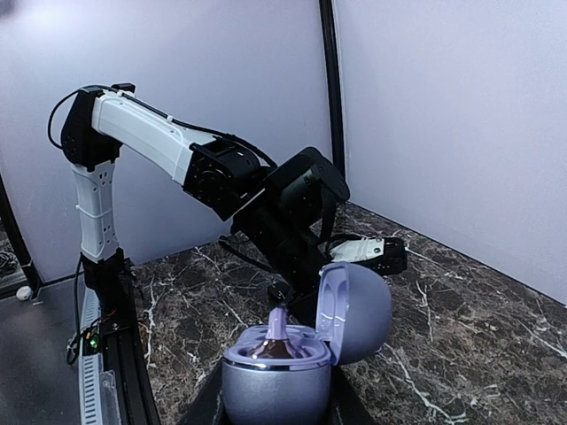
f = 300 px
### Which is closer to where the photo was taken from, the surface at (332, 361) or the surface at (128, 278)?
the surface at (332, 361)

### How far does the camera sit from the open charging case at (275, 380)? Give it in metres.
0.062 metres

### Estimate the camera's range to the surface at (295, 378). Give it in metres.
0.062 metres

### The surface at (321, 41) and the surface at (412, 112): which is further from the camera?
the surface at (321, 41)

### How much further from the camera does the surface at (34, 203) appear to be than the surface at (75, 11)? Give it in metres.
0.097 metres

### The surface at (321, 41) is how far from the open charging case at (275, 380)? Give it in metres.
1.014 metres

